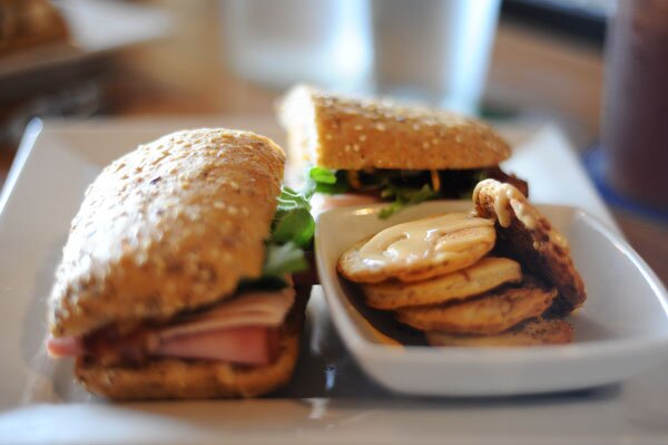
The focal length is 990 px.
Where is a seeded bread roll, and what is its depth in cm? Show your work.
Pixel: (384, 135)
Edges: (280, 119), (509, 151)
Size in the image = sqrt((509 - 280)**2 + (151 - 119)**2) = 231 px
True size ~ 9.7 cm
Distance = focal length * true size / size in the image = 990 * 9.7 / 231 = 41.6 cm
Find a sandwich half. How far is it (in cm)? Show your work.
Pixel: (183, 272)
Edges: (116, 397), (254, 134)
Size in the image = sqrt((254 - 116)**2 + (397 - 134)**2) = 297 px
True size ~ 9.7 cm
Distance = focal length * true size / size in the image = 990 * 9.7 / 297 = 32.3 cm
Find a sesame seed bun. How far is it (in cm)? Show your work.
Pixel: (167, 229)
Edges: (49, 320), (276, 146)
Size in the image = sqrt((276 - 49)**2 + (320 - 146)**2) = 286 px
True size ~ 9.5 cm
Distance = focal length * true size / size in the image = 990 * 9.5 / 286 = 32.9 cm
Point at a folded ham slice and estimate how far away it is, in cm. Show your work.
Pixel: (205, 332)
Edges: (51, 355), (283, 321)
Size in the image = sqrt((283 - 51)**2 + (355 - 321)**2) = 234 px
True size ~ 7.6 cm
Distance = focal length * true size / size in the image = 990 * 7.6 / 234 = 32.2 cm
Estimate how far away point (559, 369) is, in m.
0.306
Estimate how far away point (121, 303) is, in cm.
31.3
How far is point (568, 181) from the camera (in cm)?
47.5
